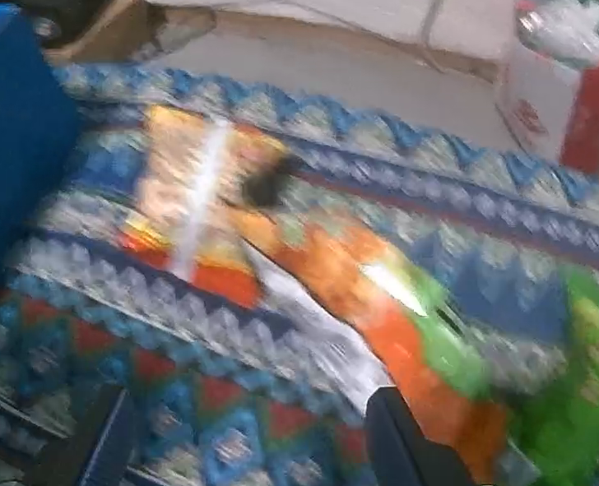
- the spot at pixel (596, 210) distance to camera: 267 mm
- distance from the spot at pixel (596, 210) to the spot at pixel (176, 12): 930 mm
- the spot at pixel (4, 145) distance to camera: 251 mm
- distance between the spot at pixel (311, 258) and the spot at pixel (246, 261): 50 mm
